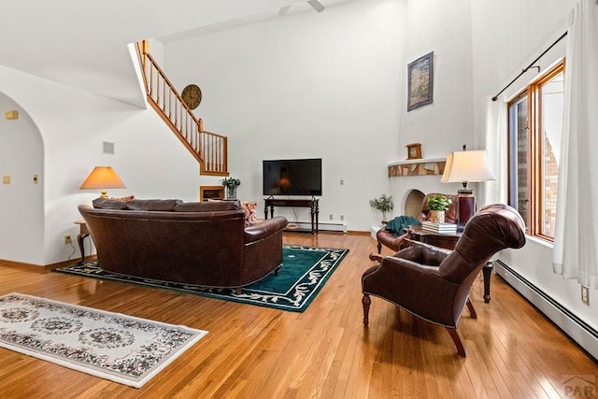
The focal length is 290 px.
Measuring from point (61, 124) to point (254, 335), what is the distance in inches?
156

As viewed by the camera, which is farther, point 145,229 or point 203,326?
point 145,229

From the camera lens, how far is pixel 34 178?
12.7ft

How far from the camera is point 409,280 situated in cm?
205

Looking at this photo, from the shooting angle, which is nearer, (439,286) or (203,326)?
(439,286)

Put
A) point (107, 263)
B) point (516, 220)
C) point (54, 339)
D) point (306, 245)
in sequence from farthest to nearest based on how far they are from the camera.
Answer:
point (306, 245) > point (107, 263) > point (54, 339) > point (516, 220)

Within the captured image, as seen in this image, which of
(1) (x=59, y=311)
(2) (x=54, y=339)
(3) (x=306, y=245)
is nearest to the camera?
(2) (x=54, y=339)

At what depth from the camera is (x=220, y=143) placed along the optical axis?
25.0 ft

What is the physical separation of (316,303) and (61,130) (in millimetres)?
4071

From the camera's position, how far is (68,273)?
3.69 meters

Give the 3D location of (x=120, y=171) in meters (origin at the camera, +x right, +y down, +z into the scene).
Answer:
(-2.93, -0.46, 4.83)

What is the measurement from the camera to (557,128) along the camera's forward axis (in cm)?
275

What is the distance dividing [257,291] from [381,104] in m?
4.96

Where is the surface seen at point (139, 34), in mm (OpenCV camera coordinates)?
(-1575, -1635, 2910)

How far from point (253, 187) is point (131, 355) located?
224 inches

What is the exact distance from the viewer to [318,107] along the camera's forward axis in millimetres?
6828

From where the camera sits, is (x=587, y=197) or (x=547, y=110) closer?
(x=587, y=197)

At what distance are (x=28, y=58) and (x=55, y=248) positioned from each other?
236 cm

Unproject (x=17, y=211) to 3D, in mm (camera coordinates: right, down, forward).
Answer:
(-3876, 167, 4051)

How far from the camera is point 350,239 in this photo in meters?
5.89

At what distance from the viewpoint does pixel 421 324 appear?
232 centimetres

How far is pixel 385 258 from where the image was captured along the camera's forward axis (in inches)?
85.1

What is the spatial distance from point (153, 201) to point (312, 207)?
13.0ft
